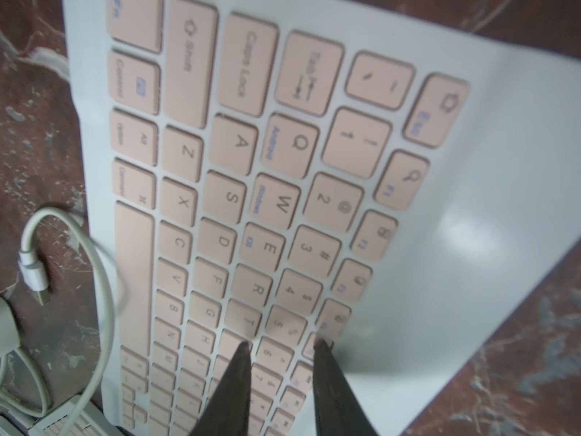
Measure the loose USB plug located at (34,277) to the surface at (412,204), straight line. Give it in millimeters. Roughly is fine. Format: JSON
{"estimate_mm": 186}
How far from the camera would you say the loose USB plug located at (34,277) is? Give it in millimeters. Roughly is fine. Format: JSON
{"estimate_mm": 128}
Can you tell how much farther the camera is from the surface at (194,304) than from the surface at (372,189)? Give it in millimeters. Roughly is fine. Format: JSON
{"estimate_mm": 35}
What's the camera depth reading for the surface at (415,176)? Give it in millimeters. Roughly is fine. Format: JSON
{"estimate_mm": 65}
